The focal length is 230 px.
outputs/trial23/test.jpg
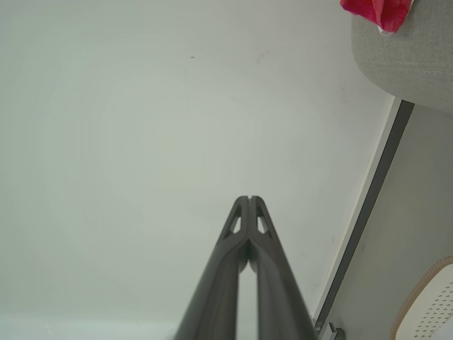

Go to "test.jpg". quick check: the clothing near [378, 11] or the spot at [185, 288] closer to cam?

The clothing near [378, 11]

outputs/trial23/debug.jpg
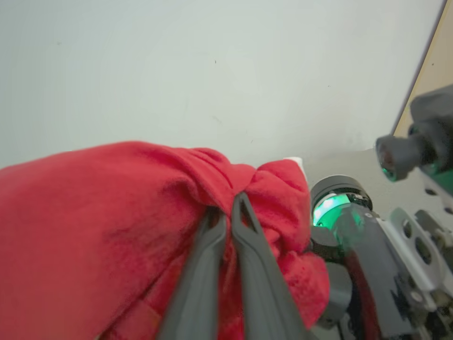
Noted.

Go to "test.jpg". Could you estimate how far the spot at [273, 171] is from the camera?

68.1 centimeters

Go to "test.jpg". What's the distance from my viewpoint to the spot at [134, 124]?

63.3 centimeters

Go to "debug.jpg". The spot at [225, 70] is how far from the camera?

68.1 centimeters

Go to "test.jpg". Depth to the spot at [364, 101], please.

59.1 centimeters

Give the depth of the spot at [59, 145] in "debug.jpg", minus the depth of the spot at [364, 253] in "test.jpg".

-24.9 centimeters

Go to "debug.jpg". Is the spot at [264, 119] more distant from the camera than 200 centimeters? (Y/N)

N

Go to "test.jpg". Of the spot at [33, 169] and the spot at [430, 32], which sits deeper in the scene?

The spot at [33, 169]

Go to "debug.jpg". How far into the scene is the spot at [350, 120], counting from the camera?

116.7 centimeters

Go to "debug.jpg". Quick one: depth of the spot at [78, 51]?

46.4 centimeters

